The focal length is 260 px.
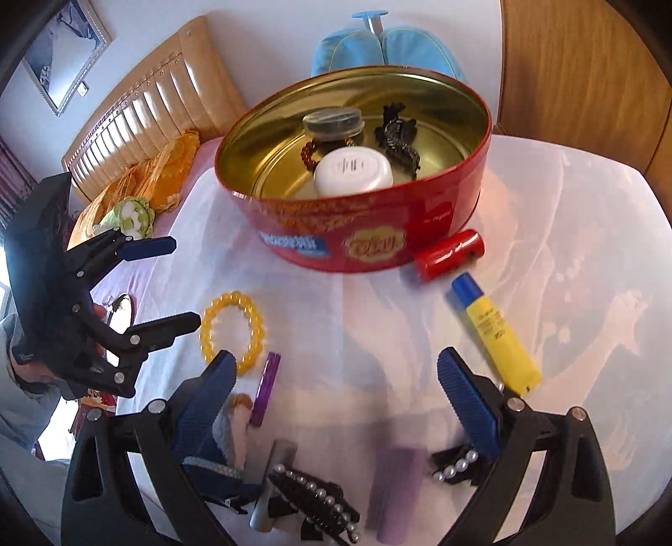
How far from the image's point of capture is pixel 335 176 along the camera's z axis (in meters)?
0.226

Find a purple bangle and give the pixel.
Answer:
[266,389]

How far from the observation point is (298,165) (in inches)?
11.76

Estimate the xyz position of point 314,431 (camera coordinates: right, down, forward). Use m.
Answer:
(-0.018, 0.109, 0.161)

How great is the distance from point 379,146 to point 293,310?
221mm

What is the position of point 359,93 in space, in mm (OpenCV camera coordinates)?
(28, -256, 285)

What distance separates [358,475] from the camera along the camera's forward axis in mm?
138

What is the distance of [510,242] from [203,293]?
0.988 ft

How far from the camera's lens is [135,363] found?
111mm

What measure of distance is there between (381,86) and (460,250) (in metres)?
0.255

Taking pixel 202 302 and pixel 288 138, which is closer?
pixel 202 302

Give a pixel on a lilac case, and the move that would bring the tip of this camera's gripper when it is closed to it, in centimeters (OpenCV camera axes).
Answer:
[395, 492], offset (3.7, 10.7, -0.3)

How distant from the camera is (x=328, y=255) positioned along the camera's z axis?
193 mm

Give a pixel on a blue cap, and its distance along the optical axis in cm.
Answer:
(466, 289), 16.6 cm

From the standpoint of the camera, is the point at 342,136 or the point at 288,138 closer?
the point at 342,136

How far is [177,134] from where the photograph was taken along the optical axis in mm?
885

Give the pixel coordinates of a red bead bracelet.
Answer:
(310, 152)

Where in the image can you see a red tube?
(450, 254)

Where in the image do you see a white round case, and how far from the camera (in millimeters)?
(354, 171), 224 millimeters

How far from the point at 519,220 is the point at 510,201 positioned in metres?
0.024

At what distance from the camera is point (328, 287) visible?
0.694ft

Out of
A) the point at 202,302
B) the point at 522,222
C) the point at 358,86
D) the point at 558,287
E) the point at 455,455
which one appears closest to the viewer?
the point at 455,455

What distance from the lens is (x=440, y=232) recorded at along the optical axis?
181 millimetres
